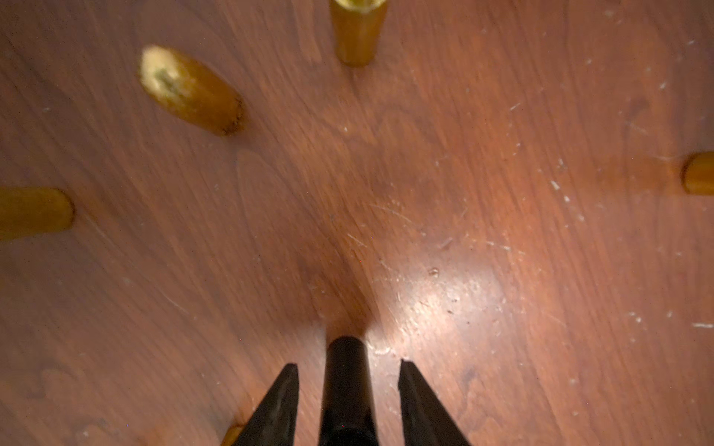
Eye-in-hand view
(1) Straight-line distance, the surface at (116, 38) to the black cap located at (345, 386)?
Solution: around 0.158 m
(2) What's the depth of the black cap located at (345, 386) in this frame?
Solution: around 0.096 m
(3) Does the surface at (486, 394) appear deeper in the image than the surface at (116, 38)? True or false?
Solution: true
